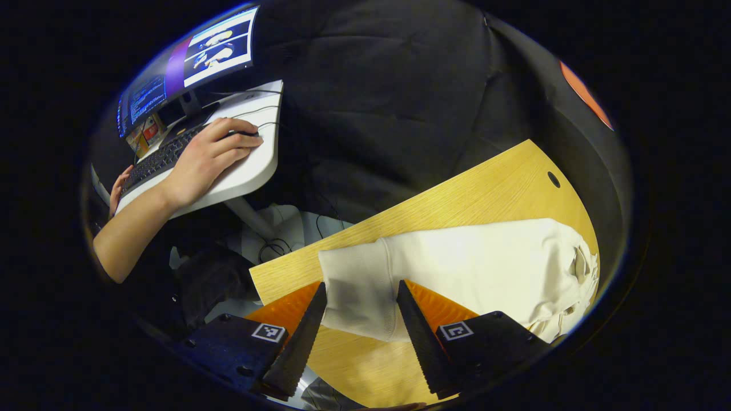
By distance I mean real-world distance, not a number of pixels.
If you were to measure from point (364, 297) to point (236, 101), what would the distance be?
0.709 metres

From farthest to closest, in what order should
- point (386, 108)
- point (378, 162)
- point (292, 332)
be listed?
point (378, 162), point (386, 108), point (292, 332)

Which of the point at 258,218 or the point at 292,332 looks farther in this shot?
the point at 258,218

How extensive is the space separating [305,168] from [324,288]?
886 millimetres

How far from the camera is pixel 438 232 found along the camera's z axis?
0.171m

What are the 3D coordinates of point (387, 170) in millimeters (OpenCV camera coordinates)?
(109, -216, 856)

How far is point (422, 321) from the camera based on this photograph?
0.257 feet

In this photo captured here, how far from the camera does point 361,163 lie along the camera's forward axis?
2.759ft

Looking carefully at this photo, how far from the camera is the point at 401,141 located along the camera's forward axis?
0.693 m

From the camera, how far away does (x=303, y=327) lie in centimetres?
7.2

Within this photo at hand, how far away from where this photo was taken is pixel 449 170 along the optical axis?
30.94 inches

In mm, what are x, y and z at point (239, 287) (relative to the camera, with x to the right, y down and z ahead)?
(-320, 227, 345)

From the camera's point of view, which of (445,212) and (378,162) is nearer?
(445,212)

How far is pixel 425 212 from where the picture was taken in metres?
0.195

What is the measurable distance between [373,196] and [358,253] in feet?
2.970

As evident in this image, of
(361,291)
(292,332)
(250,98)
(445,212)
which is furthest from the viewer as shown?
(250,98)

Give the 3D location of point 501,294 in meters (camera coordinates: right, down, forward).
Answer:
(0.149, 0.105, 0.137)

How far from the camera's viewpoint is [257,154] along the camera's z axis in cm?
21.6

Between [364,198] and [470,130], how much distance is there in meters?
0.715

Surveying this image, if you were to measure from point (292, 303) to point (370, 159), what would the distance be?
0.787 m

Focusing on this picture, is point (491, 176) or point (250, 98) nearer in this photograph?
point (491, 176)

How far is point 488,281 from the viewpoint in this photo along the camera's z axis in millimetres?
145

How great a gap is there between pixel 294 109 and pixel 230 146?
0.554 meters
